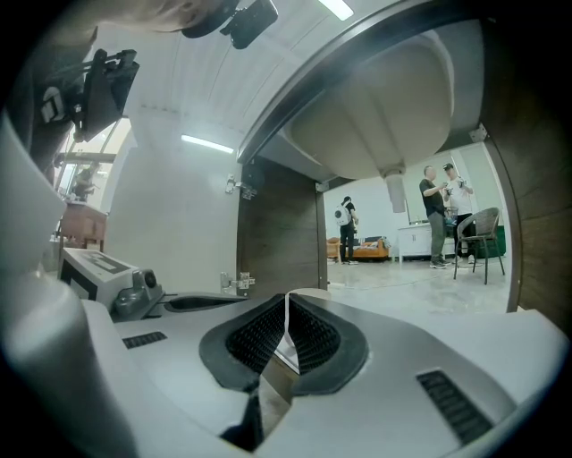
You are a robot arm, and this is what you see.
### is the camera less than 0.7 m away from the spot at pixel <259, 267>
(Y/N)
Y

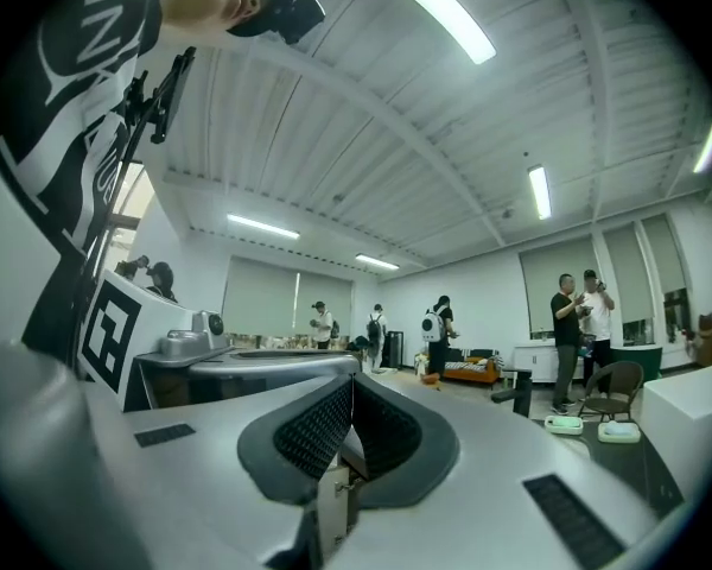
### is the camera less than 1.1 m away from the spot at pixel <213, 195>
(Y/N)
N

